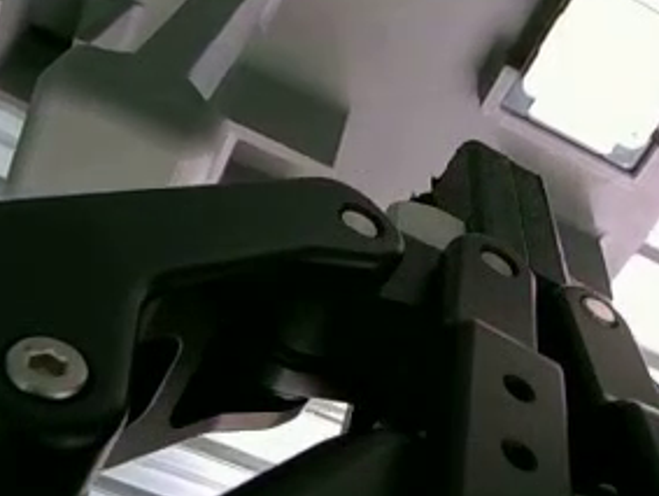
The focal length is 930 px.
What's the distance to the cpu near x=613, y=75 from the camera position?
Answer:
26.1 centimeters.
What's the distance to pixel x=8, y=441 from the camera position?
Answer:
7.2 centimeters.
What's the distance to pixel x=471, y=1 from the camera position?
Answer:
27.2 centimeters.
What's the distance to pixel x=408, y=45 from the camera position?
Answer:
28.1 centimeters.
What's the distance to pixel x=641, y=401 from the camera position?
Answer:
11.0 centimeters.
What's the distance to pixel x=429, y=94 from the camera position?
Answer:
28.8 centimeters.
